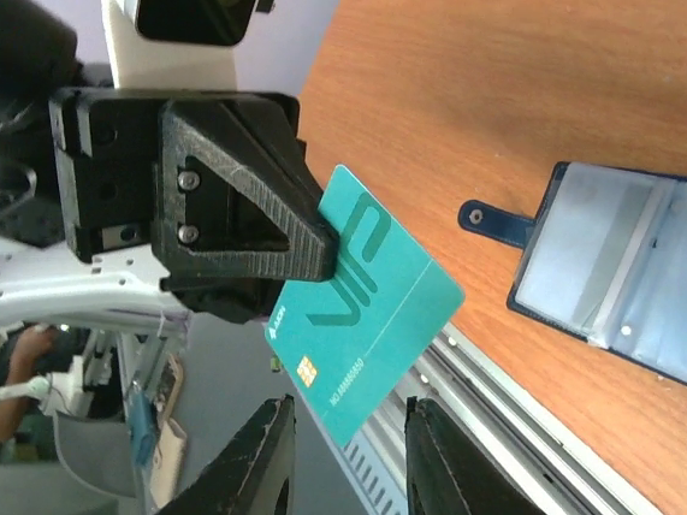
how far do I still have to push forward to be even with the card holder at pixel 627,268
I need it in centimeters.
About 16cm.
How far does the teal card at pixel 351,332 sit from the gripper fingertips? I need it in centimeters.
About 5cm.
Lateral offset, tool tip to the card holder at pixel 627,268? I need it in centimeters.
Right by 15cm.
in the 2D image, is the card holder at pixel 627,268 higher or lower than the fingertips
Higher.
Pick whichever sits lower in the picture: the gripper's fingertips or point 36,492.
Point 36,492.
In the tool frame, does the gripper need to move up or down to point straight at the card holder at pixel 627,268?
Down.
